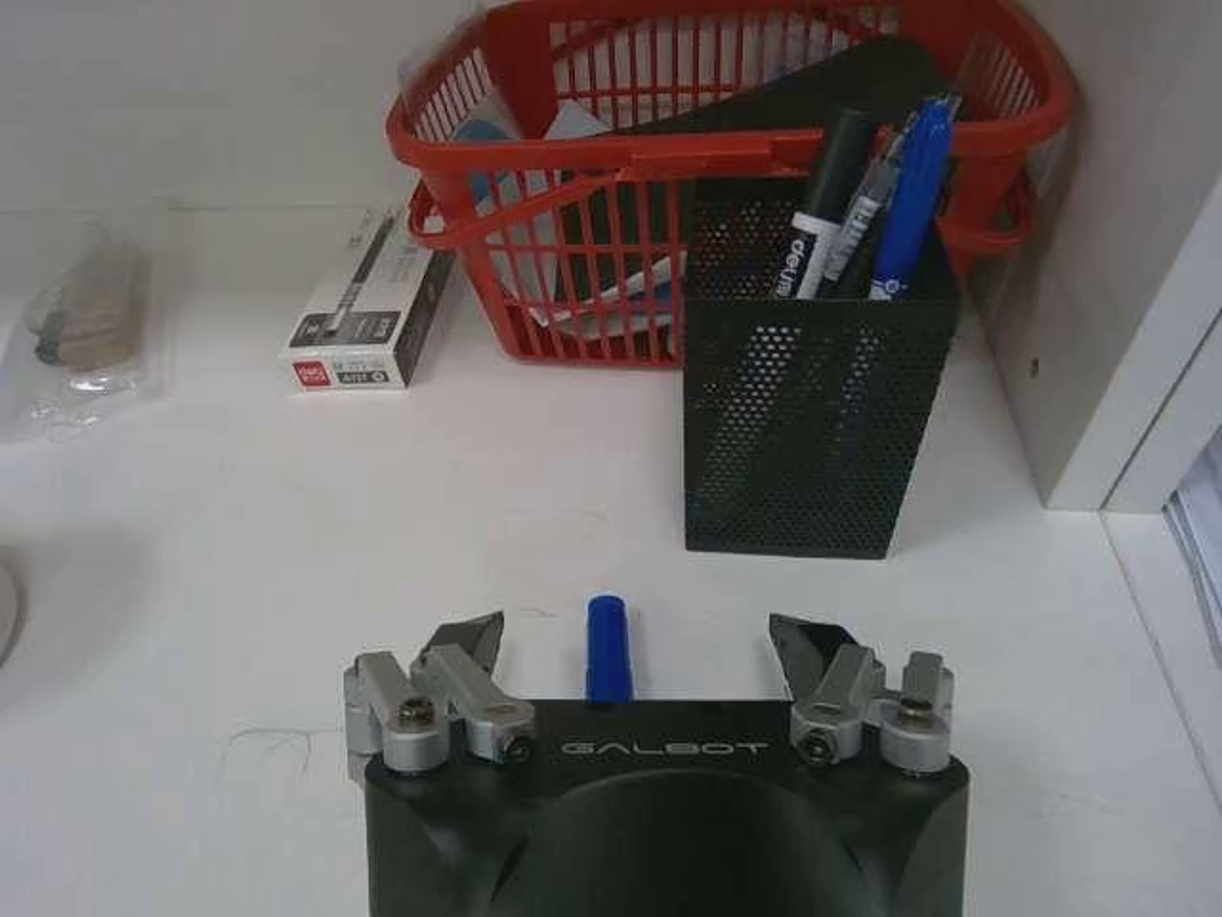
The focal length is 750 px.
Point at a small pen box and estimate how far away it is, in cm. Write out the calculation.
Pixel: (375, 314)
Endpoints: (321, 284), (430, 326)
Apparent size = sqrt((430 - 321)**2 + (326 - 284)**2) = 117 px
True size ~ 6.2 cm
Depth = focal length * true size / apparent size = 750 * 6.2 / 117 = 39.7 cm
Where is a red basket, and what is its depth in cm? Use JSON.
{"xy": [575, 190], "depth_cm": 26.4}
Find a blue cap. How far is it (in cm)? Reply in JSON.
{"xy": [606, 646], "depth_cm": 23.5}
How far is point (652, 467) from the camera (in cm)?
30.8
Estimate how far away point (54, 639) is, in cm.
27.5
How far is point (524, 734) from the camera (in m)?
0.124
